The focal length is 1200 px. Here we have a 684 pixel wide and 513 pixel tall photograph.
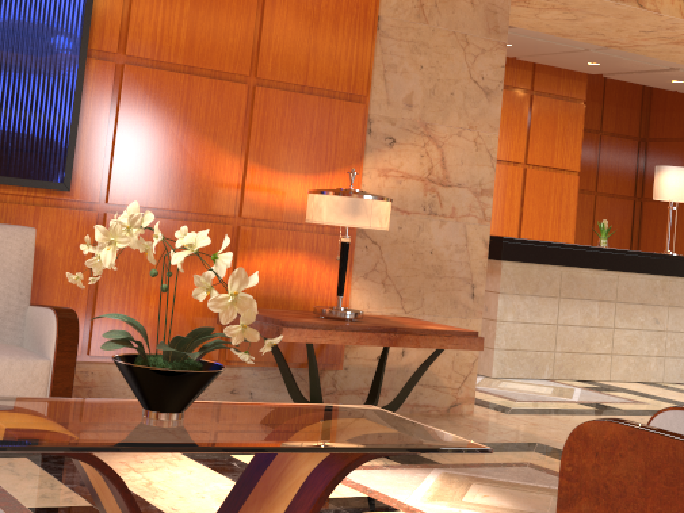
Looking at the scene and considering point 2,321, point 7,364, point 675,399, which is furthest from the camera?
point 675,399

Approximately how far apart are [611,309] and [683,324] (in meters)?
0.91

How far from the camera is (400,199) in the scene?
7.40 meters

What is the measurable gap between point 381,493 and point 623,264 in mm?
5867

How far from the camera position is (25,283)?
5856 millimetres

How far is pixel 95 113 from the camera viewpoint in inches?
247

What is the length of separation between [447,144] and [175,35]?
198cm

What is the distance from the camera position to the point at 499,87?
775 cm

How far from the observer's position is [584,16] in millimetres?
8326

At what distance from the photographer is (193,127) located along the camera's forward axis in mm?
6575

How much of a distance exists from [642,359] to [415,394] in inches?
155

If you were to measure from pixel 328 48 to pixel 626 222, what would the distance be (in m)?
9.86

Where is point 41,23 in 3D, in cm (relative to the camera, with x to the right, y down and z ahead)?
(-154, -119, 603)

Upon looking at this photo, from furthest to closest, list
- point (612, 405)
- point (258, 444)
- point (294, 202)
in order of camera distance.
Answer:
point (612, 405)
point (294, 202)
point (258, 444)

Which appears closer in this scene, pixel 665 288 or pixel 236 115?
pixel 236 115

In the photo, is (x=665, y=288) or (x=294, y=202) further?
(x=665, y=288)

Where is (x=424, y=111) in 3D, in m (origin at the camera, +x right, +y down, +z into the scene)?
(0.52, -0.90, 7.45)

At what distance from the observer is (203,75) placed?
661 cm

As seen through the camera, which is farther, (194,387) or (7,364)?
(7,364)

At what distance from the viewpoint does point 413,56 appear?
24.2 ft

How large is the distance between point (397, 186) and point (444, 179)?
0.36 metres

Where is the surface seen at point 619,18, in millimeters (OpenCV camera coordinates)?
(1940, -1658, 8263)

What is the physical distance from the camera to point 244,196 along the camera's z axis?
678cm
